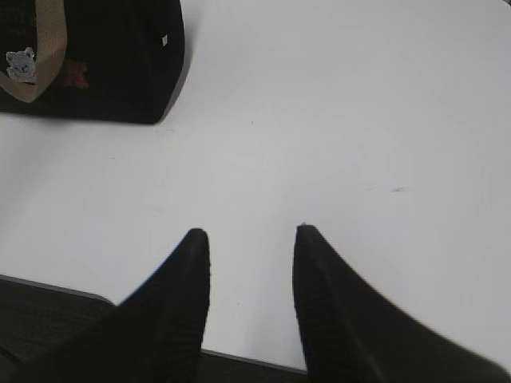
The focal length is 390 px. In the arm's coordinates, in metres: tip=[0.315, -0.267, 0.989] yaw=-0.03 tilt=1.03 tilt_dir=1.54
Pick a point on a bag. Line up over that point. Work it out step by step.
Bag: at (112, 65)
Going straight down, the gripper lands at: (250, 362)
Gap right in the image ~ -0.130 m
Gap up in the image ~ 0.259 m
Image right, in the arm's axes = (cos(yaw), sin(yaw)) = (cos(-0.03), sin(-0.03)) = (1.000, -0.030)
Image up, in the arm's axes = (-sin(yaw), cos(yaw)) = (0.030, 1.000)
Move = gap right * image right + gap up * image up = -0.130 * (1.000, -0.030) + 0.259 * (0.030, 1.000) = (-0.122, 0.263) m
Target = tip + move = (0.315, -0.267) + (-0.122, 0.263) = (0.193, -0.004) m
Length of the move = sqrt((-0.122)**2 + 0.263**2) = 0.290 m
Lined up to begin with (within 0.02 m)? 0.290 >= 0.02, so no
